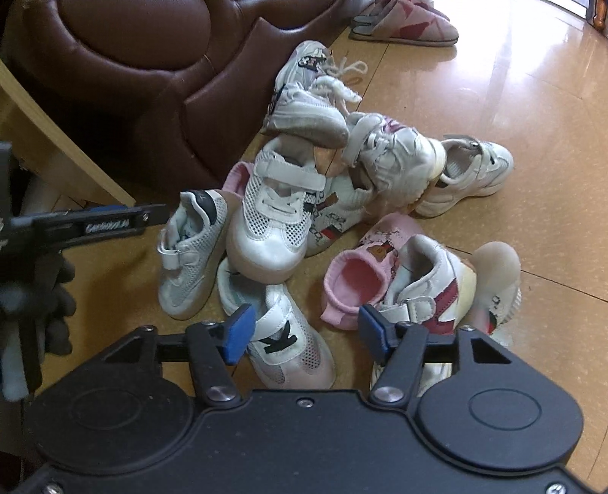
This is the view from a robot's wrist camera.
Going by depth from the camera, is pixel (378, 58) the nearer one relative to pixel (214, 306)? Return a boolean.

False

How far away does pixel (424, 110) sit from the point where this was shot?

Approx. 36.9 centimetres

What's farther from the viewpoint: pixel (212, 30) or pixel (176, 342)?

Pixel (212, 30)

What is the distance between the camera and pixel (522, 89)?

Approx. 35.2 centimetres

